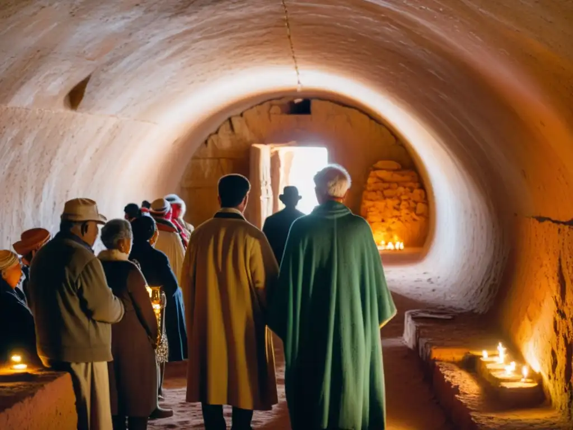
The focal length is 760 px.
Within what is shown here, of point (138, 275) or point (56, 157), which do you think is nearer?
point (138, 275)

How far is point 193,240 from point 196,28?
1.90 m

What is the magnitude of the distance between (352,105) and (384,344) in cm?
656

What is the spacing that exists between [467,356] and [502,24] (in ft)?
10.2

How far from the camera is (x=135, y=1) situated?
14.4 feet

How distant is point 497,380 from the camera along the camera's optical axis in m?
5.05

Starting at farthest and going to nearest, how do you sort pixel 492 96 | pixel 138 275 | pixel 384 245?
1. pixel 384 245
2. pixel 492 96
3. pixel 138 275

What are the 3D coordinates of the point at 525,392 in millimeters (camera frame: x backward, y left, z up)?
(-4883, -1534, -1139)

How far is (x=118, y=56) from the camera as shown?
18.2ft

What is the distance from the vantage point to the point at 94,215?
12.2 ft

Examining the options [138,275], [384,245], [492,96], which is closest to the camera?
[138,275]

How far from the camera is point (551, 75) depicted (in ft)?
12.1

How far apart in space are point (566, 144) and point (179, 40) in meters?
2.95

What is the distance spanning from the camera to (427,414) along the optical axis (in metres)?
5.50

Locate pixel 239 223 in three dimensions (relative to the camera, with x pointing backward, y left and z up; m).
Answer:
(-4.33, 0.27, -0.05)

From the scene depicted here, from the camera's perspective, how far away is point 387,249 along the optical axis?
1367 centimetres

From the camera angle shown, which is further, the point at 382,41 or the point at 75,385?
the point at 382,41

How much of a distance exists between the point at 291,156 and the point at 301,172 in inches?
90.8

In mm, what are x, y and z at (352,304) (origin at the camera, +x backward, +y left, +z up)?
(-4059, -353, -479)

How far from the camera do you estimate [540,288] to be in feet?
18.4

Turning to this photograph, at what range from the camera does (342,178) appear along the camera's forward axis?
13.6 feet

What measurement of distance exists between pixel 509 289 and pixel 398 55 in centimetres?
230

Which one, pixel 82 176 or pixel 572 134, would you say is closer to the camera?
pixel 572 134
